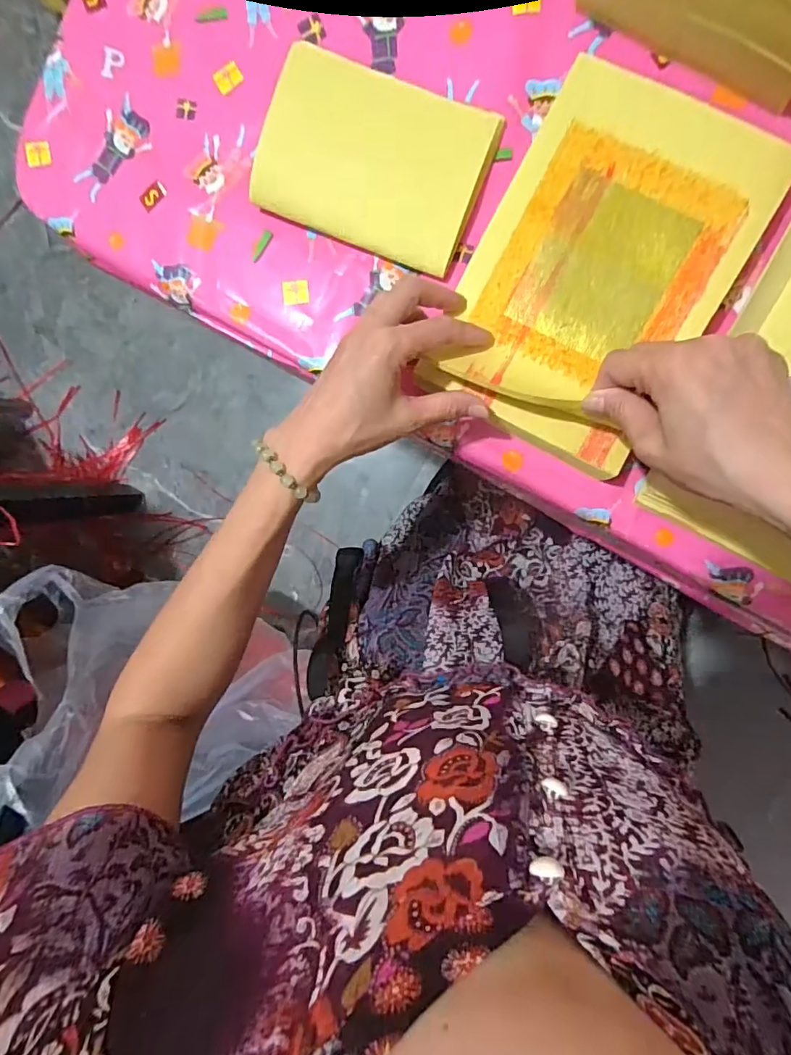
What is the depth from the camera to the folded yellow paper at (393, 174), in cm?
38.5
